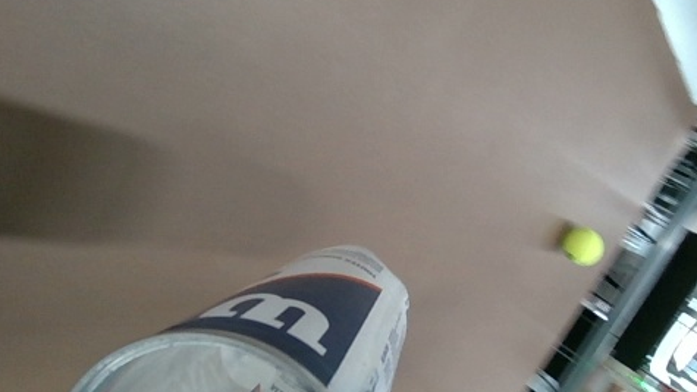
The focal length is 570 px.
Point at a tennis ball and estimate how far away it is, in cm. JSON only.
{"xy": [583, 244], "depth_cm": 100.8}
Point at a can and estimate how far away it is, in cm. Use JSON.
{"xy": [239, 389], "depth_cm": 21.5}
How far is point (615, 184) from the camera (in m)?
1.080
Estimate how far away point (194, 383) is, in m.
0.198
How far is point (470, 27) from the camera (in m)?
0.532
